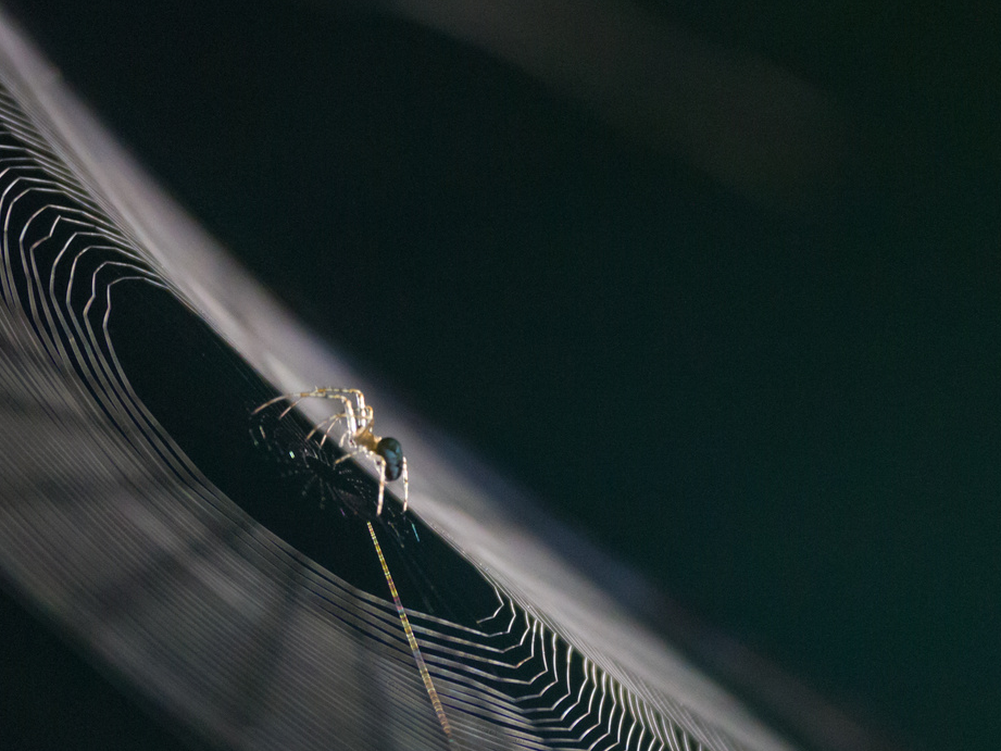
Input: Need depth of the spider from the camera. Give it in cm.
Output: 9.9 cm
